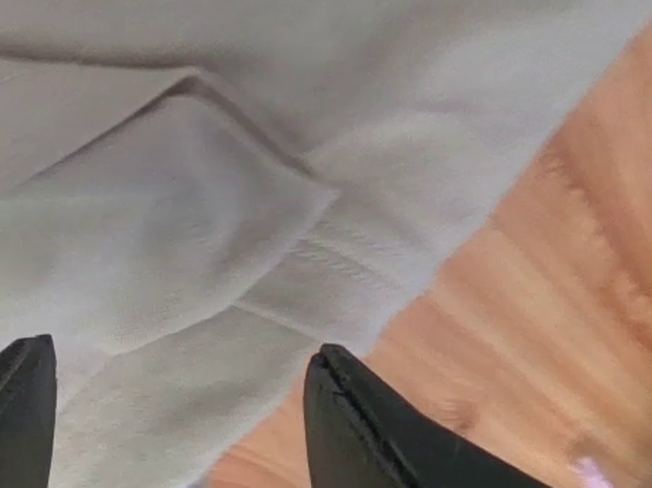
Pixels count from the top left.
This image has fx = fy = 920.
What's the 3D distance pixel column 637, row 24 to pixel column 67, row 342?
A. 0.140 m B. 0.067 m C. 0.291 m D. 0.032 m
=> A.
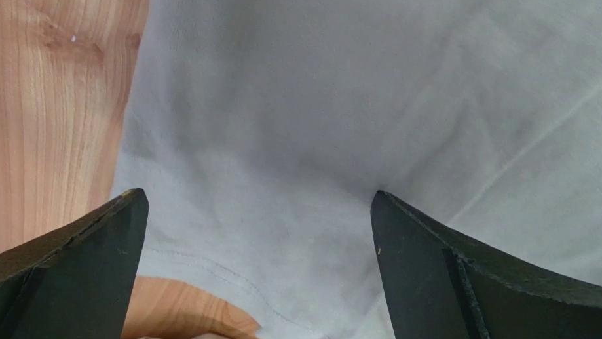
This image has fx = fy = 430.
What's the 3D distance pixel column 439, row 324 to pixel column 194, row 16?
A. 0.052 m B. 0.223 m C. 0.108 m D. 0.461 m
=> C.
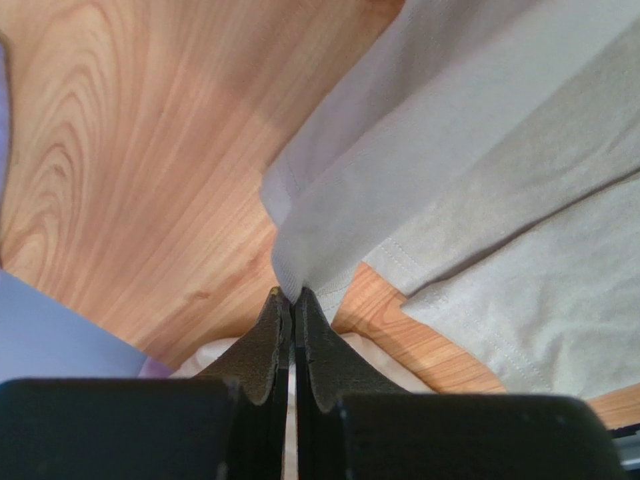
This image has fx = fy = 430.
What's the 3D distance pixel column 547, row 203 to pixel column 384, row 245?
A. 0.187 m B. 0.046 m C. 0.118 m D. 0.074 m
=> D.
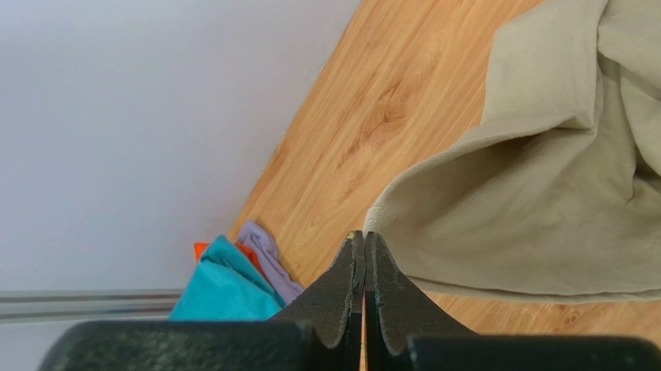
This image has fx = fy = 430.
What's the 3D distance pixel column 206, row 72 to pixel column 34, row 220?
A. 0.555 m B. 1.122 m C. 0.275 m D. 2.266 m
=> C.
